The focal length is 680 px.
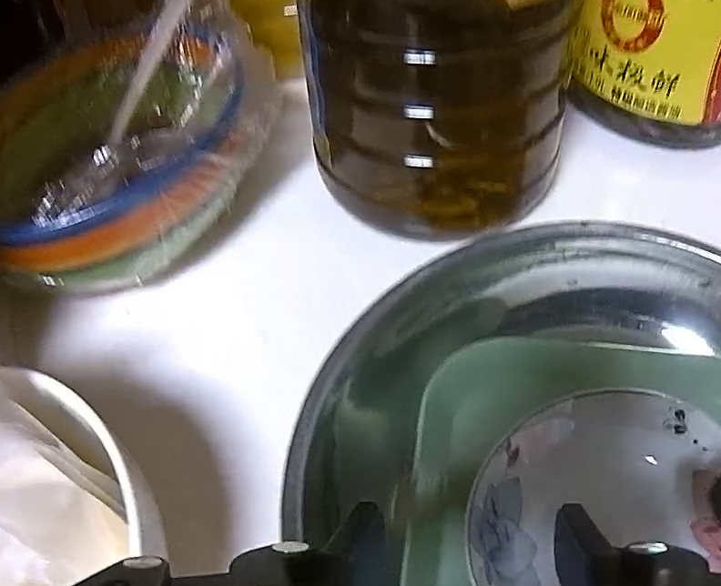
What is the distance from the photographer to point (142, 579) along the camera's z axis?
0.087 m

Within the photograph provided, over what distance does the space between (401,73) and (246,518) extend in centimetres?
16.0

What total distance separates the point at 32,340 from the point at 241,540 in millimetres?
139

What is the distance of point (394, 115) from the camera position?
0.777 ft

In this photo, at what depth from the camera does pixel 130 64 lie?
29.8 cm

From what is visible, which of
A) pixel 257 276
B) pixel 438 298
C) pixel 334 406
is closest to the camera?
pixel 334 406

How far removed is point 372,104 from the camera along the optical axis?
0.235 metres

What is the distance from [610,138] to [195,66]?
20.6 cm

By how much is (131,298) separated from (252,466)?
10.0cm

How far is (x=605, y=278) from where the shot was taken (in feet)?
0.785

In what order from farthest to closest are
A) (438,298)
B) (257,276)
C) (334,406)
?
1. (257,276)
2. (438,298)
3. (334,406)

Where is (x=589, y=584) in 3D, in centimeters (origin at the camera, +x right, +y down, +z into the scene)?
(3.7, 4.8, 9.9)

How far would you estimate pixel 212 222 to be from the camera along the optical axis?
0.283m

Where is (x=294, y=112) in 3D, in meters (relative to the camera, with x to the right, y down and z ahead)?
(-0.037, -0.095, 0.348)

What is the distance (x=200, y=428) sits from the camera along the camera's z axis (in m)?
0.245

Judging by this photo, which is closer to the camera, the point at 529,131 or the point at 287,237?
the point at 529,131

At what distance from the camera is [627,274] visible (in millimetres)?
237

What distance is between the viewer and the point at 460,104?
231mm

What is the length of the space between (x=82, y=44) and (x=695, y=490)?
329 millimetres

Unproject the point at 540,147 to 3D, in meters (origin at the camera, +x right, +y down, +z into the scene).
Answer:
(0.073, -0.061, 0.268)

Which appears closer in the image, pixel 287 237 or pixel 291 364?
pixel 291 364

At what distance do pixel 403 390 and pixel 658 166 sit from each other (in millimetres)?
186

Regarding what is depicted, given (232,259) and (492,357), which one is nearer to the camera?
(492,357)
